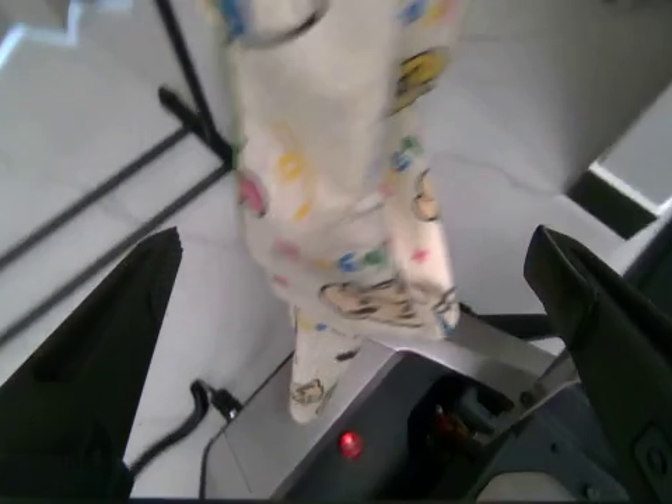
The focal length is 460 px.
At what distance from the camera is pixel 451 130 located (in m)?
1.003

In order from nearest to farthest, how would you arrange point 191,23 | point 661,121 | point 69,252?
1. point 661,121
2. point 69,252
3. point 191,23

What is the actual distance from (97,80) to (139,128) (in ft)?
0.633

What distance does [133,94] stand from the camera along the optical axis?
1052 mm

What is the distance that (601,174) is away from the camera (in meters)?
0.868

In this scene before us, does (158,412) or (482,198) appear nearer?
(158,412)

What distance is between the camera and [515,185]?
3.178 ft

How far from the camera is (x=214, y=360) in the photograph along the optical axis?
817mm

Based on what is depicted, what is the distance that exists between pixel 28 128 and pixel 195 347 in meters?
0.667

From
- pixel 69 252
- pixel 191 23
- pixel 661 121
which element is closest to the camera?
pixel 661 121

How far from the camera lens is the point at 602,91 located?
3.522ft

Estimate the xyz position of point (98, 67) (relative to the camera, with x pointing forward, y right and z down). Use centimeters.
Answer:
(108.4, -58.0, -45.0)

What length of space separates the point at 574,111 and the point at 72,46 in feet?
3.998

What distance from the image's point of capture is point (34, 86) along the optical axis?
3.458ft

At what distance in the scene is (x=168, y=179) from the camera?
95.2cm

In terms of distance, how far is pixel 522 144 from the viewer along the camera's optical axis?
1006mm

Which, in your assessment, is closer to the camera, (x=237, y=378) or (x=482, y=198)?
(x=237, y=378)

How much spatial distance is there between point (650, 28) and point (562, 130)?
0.419 m

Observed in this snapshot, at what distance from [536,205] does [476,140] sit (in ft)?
0.613

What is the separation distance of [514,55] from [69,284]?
3.625 feet

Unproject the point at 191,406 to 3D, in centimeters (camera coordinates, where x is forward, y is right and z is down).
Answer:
(78.6, -25.5, 27.2)

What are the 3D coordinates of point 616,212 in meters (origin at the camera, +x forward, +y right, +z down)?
(0.898, 0.542, -0.077)

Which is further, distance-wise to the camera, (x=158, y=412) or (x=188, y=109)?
(x=188, y=109)
